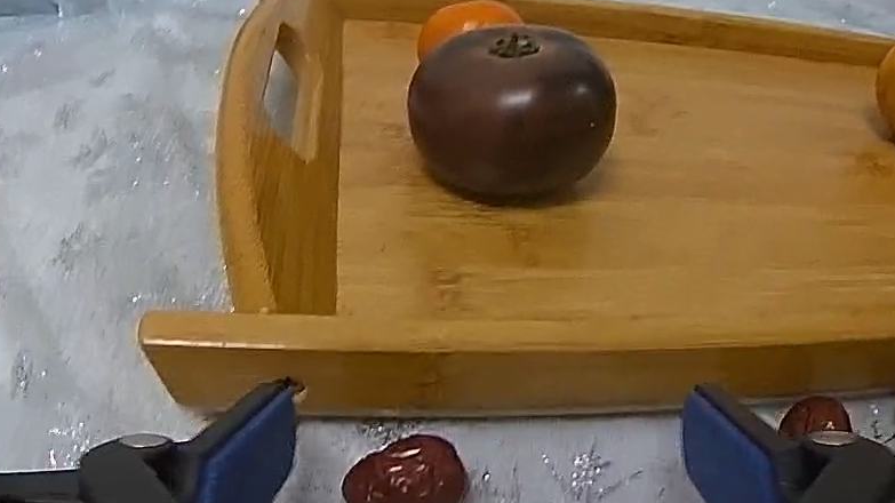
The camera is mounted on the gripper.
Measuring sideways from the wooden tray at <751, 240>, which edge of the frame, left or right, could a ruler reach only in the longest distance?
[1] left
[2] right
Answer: [1]
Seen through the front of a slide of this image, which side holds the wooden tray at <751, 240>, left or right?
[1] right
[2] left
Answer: [1]
